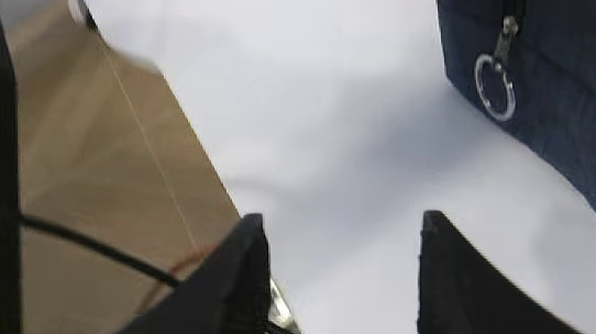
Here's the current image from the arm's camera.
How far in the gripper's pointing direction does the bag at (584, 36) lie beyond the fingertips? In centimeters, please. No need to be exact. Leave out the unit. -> 9
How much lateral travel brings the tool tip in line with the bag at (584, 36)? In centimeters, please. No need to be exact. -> 9 right
